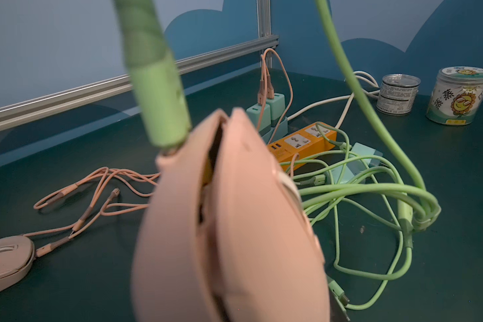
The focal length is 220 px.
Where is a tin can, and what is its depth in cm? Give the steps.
Location: (400, 86)
Edges: (393, 114), (402, 74)
Apparent size = sqrt((402 - 393)**2 + (114 - 74)**2) = 41 px
Actual size ~ 8.4 cm
Distance from the camera = focal length * actual size / apparent size = 220 * 8.4 / 41 = 45.1 cm
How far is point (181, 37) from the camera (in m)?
0.604
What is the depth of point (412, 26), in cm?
55.0
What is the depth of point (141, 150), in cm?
40.2
